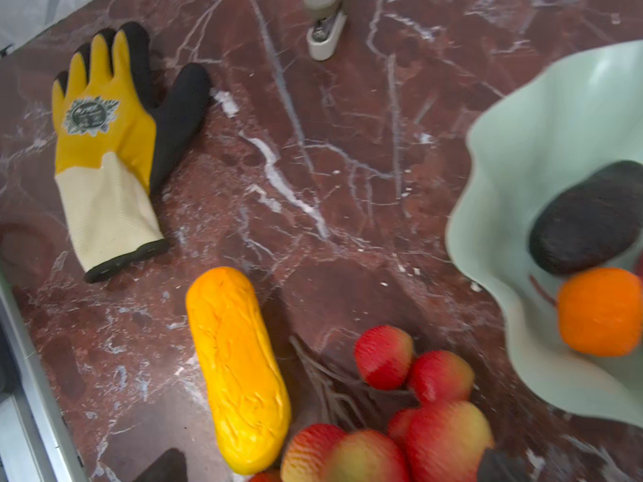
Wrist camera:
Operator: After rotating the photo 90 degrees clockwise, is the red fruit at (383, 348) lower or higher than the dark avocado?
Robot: higher
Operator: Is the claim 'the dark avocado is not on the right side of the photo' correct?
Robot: no
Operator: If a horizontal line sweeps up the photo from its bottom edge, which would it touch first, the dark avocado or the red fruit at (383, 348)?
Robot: the red fruit
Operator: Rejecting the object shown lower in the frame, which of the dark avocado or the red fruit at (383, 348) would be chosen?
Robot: the dark avocado
